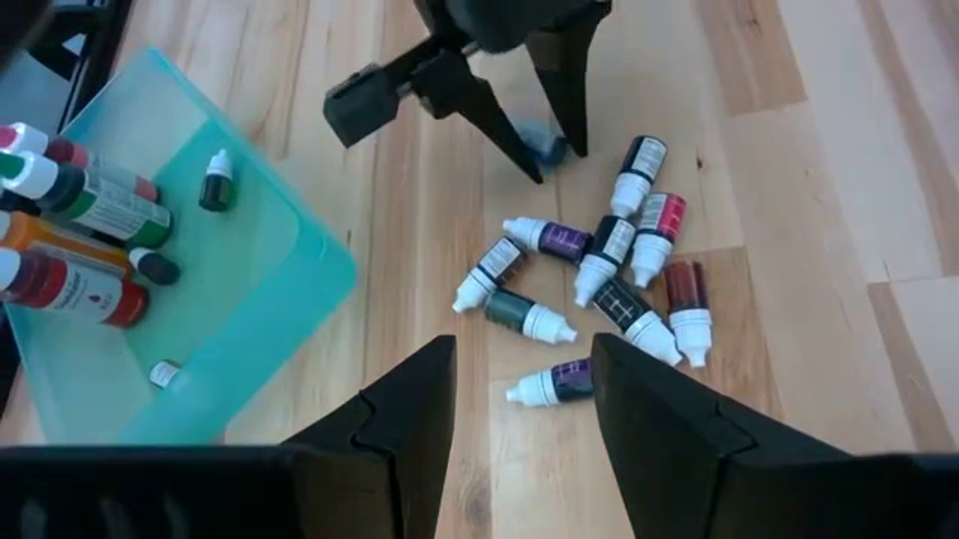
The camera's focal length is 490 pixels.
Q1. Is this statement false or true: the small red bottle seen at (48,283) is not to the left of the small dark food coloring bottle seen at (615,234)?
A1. False

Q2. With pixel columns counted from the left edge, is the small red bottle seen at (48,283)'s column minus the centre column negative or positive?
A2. Negative

